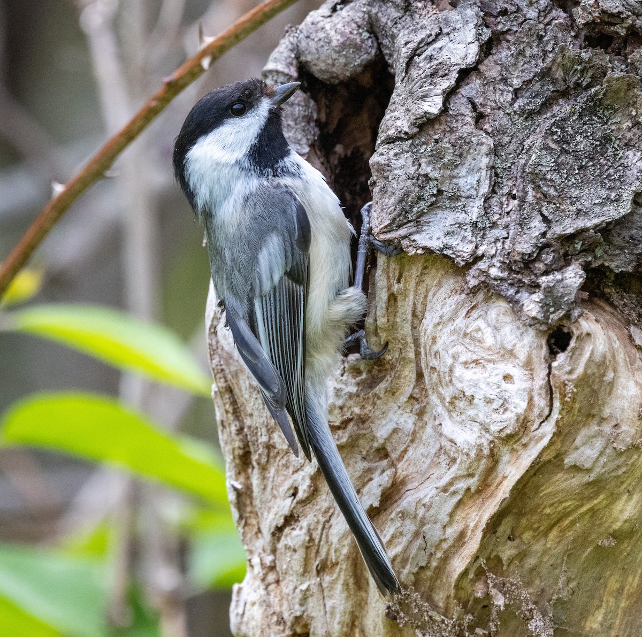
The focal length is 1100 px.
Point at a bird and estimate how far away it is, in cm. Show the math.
Position in the image: (277, 271)
Edge pixels: (223, 86), (385, 595)
Span in the image = √((385 − 223)² + (595 − 86)²) = 534 px
Actual span ≈ 12.2 cm
Depth = focal length × actual span / span in the image = 1100 × 12.2 / 534 = 25.1 cm
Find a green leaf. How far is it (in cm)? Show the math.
Position in the image: (116, 341)
Edge pixels: (13, 312), (211, 383)
Span in the image = √((211 − 13)² + (383 − 312)²) = 210 px
Actual span ≈ 5.1 cm
Depth = focal length × actual span / span in the image = 1100 × 5.1 / 210 = 26.7 cm
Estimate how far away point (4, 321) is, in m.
0.263
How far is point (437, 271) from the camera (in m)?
0.220
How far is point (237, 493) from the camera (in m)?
0.244
